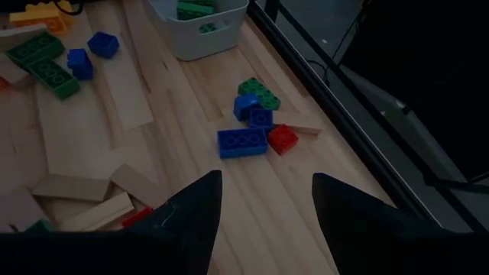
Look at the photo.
finger-to-pale plastic bin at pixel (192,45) gap	345mm
hand lateral shift for the blue brick at pixel (241,142)	left 17mm
